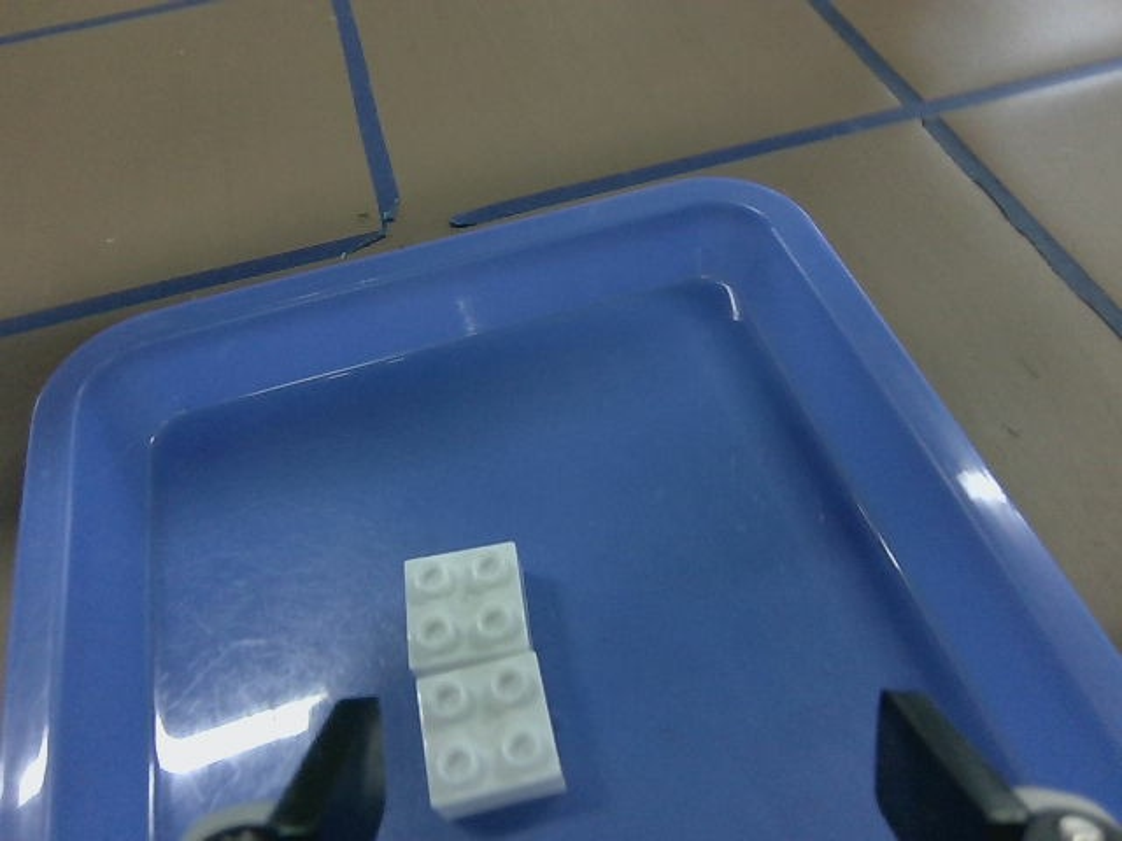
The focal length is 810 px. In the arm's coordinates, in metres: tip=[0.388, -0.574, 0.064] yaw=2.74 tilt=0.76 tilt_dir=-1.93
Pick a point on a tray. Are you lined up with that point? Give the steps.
Tray: at (649, 386)
Where the gripper would land if lowered straight down: (625, 797)
Gap right in the picture ≈ 0.016 m
Gap up in the picture ≈ 0.132 m
Picture right, in the arm's axes = (cos(yaw), sin(yaw)) = (cos(2.74), sin(2.74)) = (-0.920, 0.391)
Picture up, in the arm's axes = (-sin(yaw), cos(yaw)) = (-0.391, -0.920)
Move = gap right · picture right + gap up · picture up = 0.016 · (-0.920, 0.391) + 0.132 · (-0.391, -0.920) = (-0.066, -0.115) m
New position = tip + move = (0.388, -0.574) + (-0.066, -0.115) = (0.322, -0.689) m
Distance to move = √((-0.066)² + (-0.115)²) = 0.133 m
Lined up (within 0.02 m)? 0.133 ≥ 0.02, so no
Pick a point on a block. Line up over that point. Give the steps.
Block: at (484, 713)
Where the gripper would land if lowered straight down: (625, 797)
Gap right in the picture ≈ -0.035 m
Gap up in the picture ≈ 0.017 m
Picture right, in the arm's axes = (cos(yaw), sin(yaw)) = (cos(2.74), sin(2.74)) = (-0.920, 0.391)
Picture up, in the arm's axes = (-sin(yaw), cos(yaw)) = (-0.391, -0.920)
Move = gap right · picture right + gap up · picture up = -0.035 · (-0.920, 0.391) + 0.017 · (-0.391, -0.920) = (0.026, -0.029) m
New position = tip + move = (0.388, -0.574) + (0.026, -0.029) = (0.414, -0.603) m
Distance to move = √(0.026² + (-0.029)²) = 0.039 m
Lined up to begin with (within 0.02 m)? 0.039 ≥ 0.02, so no
